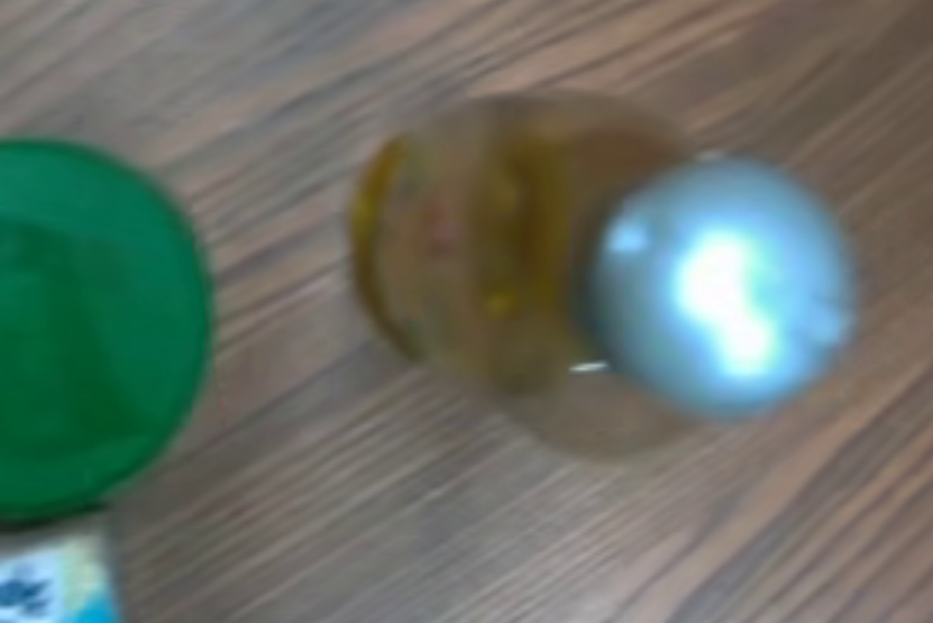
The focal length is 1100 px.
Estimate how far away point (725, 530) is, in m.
0.301
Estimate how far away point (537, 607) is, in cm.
29.0
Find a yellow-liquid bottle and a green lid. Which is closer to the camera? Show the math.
Yellow-liquid bottle: pixel (597, 271), depth ≈ 13.2 cm
Green lid: pixel (21, 294), depth ≈ 18.9 cm
Depths: 13.2 < 18.9
Closer to the camera: yellow-liquid bottle
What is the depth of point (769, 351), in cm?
12.8
